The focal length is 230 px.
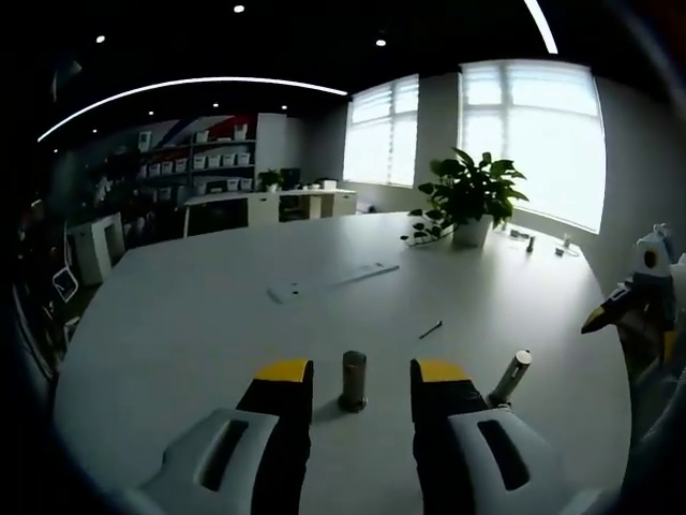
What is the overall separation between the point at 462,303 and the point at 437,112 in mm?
2948

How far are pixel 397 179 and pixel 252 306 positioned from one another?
3354 millimetres

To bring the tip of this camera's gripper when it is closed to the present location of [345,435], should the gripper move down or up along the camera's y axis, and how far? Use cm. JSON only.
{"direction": "down", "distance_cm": 9.0}

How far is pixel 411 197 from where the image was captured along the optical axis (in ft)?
10.271

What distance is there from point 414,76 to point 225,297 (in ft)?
12.535

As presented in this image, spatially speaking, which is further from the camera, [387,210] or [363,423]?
[387,210]

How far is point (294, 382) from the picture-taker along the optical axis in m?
0.080

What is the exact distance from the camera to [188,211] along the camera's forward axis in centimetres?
226.0

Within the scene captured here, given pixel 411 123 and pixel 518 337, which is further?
pixel 411 123

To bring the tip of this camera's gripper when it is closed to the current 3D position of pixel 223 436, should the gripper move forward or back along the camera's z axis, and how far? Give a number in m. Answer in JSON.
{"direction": "back", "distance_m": 0.072}

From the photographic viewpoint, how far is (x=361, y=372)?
168 mm

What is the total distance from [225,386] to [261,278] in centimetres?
27.0

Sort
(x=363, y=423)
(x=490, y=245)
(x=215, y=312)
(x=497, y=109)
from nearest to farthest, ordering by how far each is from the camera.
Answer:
(x=363, y=423) → (x=215, y=312) → (x=490, y=245) → (x=497, y=109)

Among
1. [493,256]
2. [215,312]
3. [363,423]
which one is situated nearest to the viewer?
[363,423]

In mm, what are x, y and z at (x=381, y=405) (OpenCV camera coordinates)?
(23, 138, 190)

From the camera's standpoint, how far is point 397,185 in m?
3.330

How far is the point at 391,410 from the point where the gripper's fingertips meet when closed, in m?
0.111

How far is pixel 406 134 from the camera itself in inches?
117.09

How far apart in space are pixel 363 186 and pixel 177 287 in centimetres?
383.3

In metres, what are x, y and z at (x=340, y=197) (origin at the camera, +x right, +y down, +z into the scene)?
(-0.247, -0.955, 3.266)

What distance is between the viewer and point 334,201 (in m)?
3.237

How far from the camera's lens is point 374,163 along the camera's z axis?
3.616 m

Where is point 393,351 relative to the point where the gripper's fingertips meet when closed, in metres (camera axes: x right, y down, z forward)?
(0.042, 0.051, 0.150)

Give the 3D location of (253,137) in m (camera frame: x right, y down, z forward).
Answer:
(-2.464, -2.968, 4.429)

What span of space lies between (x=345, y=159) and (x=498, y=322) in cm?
445.0

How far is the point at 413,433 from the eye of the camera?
156 millimetres

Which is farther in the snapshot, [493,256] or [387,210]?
[387,210]
